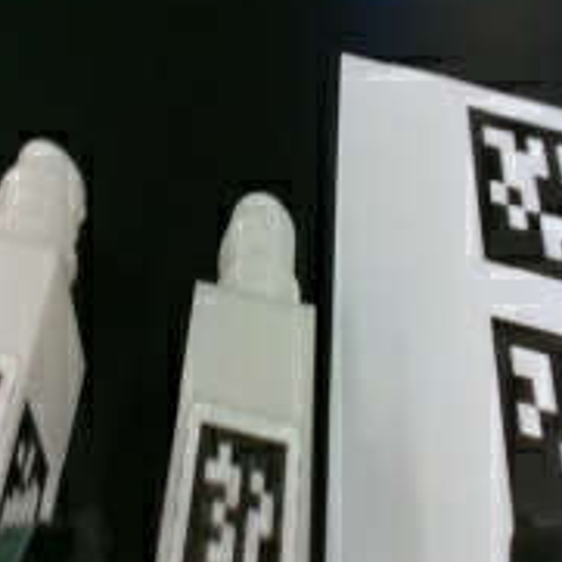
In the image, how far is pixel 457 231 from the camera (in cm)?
18.0

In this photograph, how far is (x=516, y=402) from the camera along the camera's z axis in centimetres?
15.4

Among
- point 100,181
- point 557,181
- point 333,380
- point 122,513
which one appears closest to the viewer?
point 122,513

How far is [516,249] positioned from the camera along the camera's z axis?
0.179m

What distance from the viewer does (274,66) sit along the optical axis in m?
0.206

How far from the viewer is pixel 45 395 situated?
119mm

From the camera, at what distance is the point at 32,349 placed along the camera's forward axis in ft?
0.367

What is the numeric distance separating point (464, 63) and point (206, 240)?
126 millimetres

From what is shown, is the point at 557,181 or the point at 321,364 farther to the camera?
the point at 557,181

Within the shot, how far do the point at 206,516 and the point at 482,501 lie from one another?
0.084 m

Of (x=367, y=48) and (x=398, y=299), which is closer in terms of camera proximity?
(x=398, y=299)

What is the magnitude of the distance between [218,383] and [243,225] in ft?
0.115

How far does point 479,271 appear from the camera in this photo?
0.174 metres

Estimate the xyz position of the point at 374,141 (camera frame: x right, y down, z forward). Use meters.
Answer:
(0.037, -0.031, 0.194)

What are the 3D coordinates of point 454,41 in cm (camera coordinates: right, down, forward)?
(7.8, -6.0, 22.4)

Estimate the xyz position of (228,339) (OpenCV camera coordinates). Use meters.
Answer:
(-0.013, 0.008, 0.117)

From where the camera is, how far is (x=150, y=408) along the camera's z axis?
0.464 ft

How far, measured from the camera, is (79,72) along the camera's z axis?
0.193m

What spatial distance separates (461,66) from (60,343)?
0.574ft

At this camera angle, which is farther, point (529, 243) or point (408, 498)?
point (529, 243)

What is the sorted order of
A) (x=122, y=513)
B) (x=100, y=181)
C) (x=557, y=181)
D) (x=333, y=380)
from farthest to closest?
(x=557, y=181), (x=100, y=181), (x=333, y=380), (x=122, y=513)

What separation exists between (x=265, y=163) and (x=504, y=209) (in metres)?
0.090

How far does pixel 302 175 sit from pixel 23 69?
0.365 feet
